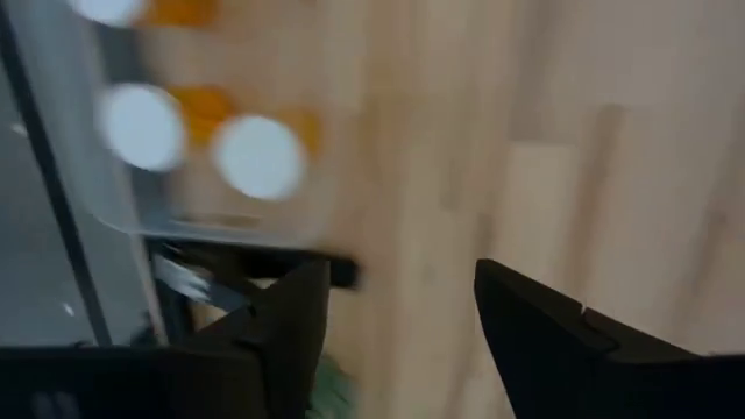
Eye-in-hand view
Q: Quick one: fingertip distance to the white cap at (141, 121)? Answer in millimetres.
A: about 158 millimetres
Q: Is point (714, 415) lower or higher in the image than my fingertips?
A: lower
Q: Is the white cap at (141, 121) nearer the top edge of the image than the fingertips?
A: yes
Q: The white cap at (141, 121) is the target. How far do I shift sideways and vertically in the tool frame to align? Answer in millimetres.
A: 125 millimetres to the left / 35 millimetres up
